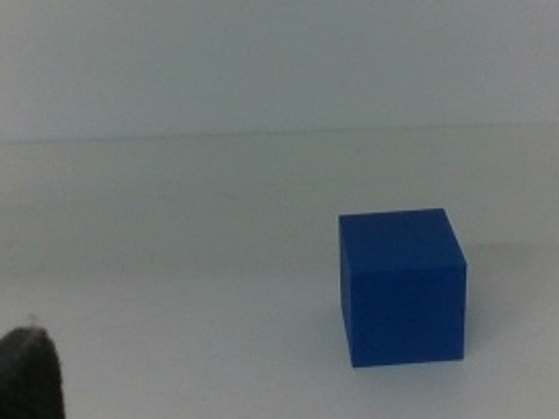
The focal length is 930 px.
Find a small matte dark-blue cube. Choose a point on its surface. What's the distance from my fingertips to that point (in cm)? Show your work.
Where the fingertips would meet: pixel (349, 397), depth: about 11.9 cm
Small matte dark-blue cube: pixel (401, 287), depth: about 39.5 cm
Ahead = object depth - fingertip depth = 39.5 - 11.9 = 27.6 cm
Right of the fingertips: about 3.7 cm
Down from the fingertips: about 2.7 cm
Distance = sqrt(ahead^2 + right^2 + down^2) = sqrt(27.6^2 + 3.7^2 + 2.7^2) = 28.0 cm
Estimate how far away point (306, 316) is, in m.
0.459
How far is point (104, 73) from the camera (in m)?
0.651
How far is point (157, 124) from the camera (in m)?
0.668
